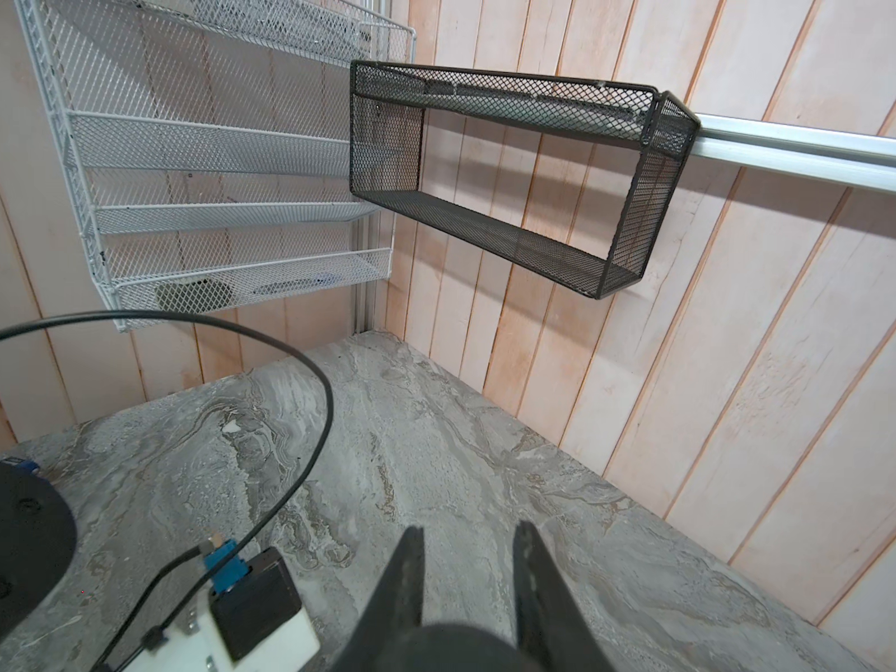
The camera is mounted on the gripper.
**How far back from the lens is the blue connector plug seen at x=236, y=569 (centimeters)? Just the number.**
16.8

